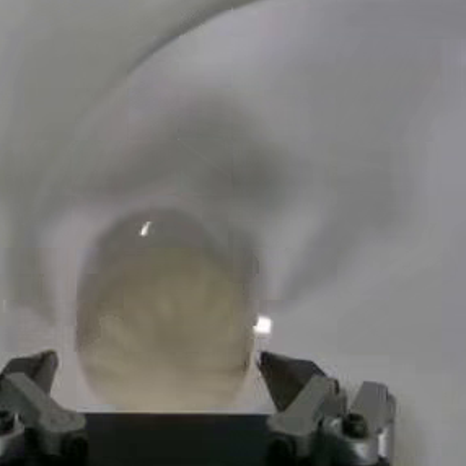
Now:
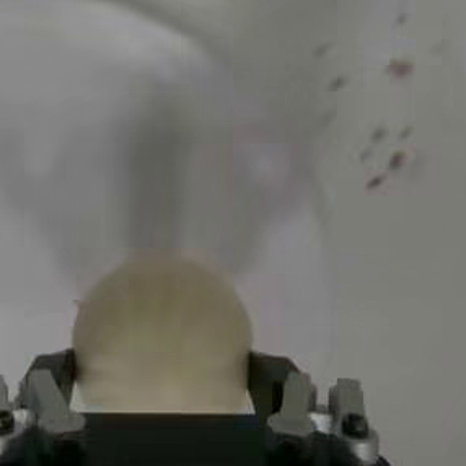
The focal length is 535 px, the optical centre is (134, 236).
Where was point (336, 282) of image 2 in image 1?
out of view
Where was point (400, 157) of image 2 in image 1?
out of view
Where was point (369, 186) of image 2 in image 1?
out of view
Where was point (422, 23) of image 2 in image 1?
out of view
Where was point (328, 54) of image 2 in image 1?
out of view
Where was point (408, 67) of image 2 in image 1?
out of view
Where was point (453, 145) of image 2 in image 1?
out of view
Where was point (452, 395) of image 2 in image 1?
out of view
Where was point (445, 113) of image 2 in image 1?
out of view
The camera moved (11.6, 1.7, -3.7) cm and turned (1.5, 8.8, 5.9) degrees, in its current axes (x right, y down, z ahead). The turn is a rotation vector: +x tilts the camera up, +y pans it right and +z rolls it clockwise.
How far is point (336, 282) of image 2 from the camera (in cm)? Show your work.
Match in image 1: out of view, so can't triangulate
Estimated depth: about 32.7 cm
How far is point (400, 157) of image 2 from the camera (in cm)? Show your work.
Match in image 1: out of view, so can't triangulate
Estimated depth: about 32.7 cm
